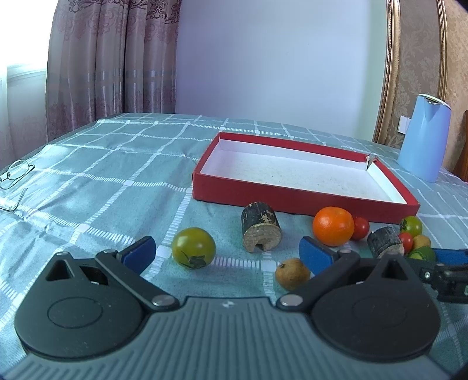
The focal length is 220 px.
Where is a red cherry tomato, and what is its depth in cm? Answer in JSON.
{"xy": [360, 228], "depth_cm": 19.3}
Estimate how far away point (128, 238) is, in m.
0.18
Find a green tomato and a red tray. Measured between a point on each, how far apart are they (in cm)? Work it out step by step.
Green tomato: at (194, 252), depth: about 15.0 cm
Red tray: at (292, 196), depth: about 22.3 cm
Difference across the image: about 10.0 cm
Depth difference = 22.3 - 15.0 = 7.3 cm
Distance = sqrt(difference across the image^2 + depth difference^2) = sqrt(10.0^2 + 7.3^2) = 12.4 cm
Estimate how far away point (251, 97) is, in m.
1.15
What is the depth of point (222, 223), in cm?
21.5
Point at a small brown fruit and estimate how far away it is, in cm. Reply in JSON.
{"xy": [292, 274], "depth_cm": 14.0}
